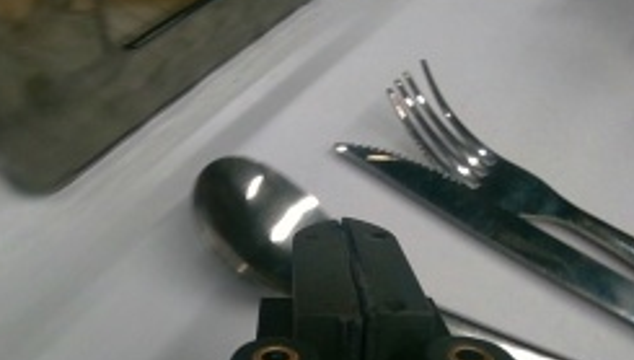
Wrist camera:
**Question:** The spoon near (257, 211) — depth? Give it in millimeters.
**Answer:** 146 mm

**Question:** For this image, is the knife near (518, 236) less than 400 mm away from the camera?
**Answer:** Yes

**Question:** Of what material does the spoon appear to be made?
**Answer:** The spoon appears to be made of polished metal.

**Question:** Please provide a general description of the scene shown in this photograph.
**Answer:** Several pieces of shiny cutlery, namely a spoon, a knife and a fork, rest on a pale surface. The dark jaws of a gripper extend into view from the bottom edge, and part of a dark, mottled object with a rounded corner is visible at the upper left.

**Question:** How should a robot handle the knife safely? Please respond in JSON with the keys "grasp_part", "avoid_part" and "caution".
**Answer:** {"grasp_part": "handle", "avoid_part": "serrated edge of the blade", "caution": "Grip firmly, as the smooth surface may slip, and avoid disturbing the adjacent fork."}

